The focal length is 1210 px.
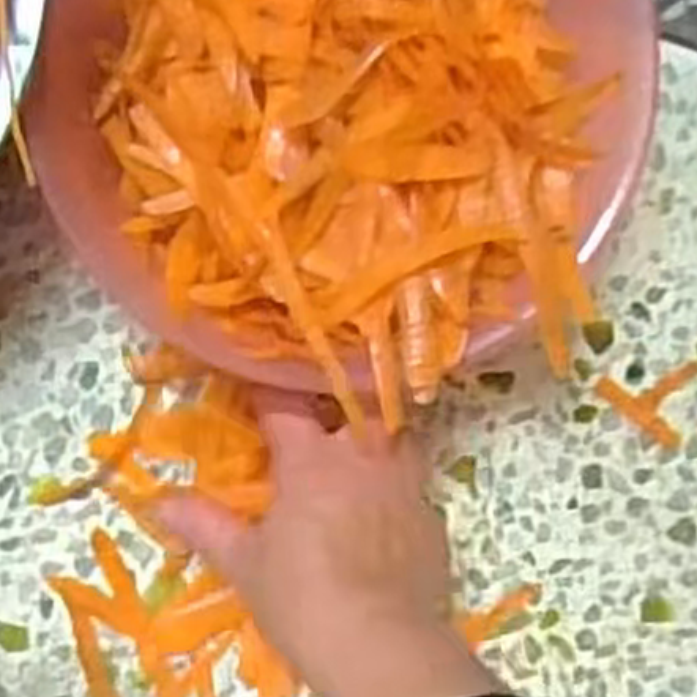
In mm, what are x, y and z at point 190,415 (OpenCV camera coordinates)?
(-74, 31, 567)

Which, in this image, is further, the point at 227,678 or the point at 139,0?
the point at 227,678

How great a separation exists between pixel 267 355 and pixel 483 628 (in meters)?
0.204

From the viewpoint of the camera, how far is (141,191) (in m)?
0.518

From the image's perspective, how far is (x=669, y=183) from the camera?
0.598 metres

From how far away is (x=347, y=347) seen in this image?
49.9 cm

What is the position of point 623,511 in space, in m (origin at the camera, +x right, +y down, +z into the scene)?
(0.137, 0.081, 0.612)

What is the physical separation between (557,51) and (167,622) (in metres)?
0.318

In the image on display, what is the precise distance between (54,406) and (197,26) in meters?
0.187

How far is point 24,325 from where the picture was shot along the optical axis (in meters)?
0.557

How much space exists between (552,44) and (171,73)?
0.545ft

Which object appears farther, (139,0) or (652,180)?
(652,180)

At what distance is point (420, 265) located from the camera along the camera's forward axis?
48.6 centimetres

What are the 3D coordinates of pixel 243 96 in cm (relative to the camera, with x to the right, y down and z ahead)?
(-4.4, -10.4, 50.0)

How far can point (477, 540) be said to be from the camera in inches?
23.65

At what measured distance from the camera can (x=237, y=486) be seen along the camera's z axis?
0.564m

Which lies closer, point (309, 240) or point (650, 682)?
point (309, 240)

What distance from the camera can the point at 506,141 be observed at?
0.497 metres

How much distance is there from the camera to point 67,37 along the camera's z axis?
1.571 ft

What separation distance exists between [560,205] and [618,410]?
0.143m

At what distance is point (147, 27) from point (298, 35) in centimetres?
7.0
